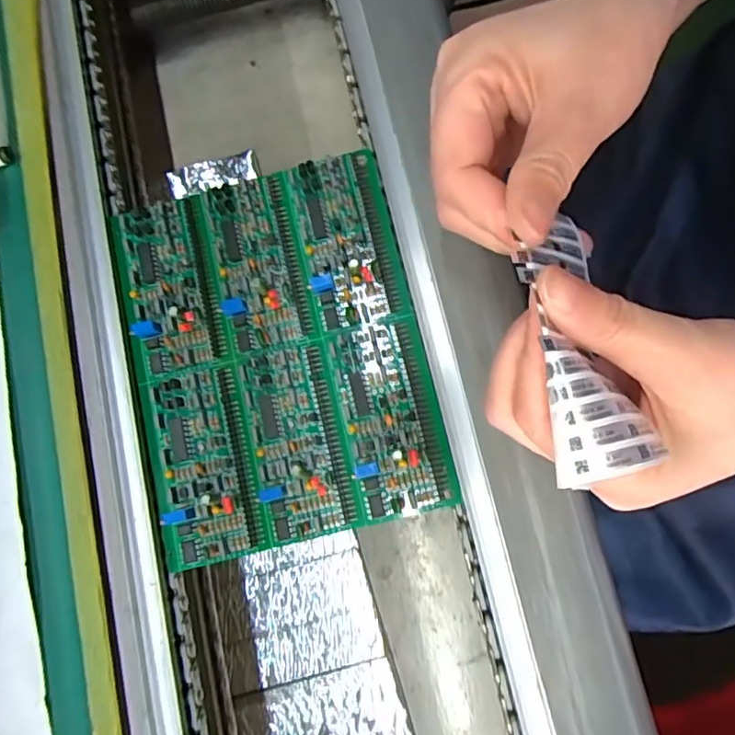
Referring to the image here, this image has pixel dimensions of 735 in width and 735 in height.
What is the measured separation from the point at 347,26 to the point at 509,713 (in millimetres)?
315

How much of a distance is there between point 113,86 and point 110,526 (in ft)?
0.724

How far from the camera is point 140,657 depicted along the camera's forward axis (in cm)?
22.4

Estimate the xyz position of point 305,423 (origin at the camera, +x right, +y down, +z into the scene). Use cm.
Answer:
(-2.7, 2.4, 24.3)

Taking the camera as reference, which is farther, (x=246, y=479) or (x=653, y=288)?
(x=653, y=288)

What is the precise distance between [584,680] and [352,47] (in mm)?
293

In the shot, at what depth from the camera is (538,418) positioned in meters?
0.170

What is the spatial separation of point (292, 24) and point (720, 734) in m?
0.698

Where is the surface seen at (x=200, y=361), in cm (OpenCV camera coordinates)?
(-7.5, -0.3, 25.2)

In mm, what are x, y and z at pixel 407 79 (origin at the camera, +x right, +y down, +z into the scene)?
(18, -131, 255)

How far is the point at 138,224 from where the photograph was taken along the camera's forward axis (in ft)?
0.863

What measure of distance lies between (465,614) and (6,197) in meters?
0.323

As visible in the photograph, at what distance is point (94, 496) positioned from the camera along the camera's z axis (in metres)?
0.230

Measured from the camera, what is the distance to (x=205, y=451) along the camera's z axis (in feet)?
0.801

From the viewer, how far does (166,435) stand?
0.247 metres

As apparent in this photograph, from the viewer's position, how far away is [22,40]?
27.3 centimetres

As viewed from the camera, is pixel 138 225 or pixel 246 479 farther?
pixel 138 225

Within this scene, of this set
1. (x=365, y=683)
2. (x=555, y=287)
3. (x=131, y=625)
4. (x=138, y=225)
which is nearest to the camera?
(x=555, y=287)

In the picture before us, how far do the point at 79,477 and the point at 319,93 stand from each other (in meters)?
0.294

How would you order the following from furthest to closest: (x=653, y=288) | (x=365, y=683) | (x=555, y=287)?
1. (x=653, y=288)
2. (x=365, y=683)
3. (x=555, y=287)

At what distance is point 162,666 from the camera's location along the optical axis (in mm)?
226

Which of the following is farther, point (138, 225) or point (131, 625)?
point (138, 225)

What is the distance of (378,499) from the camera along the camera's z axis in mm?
234
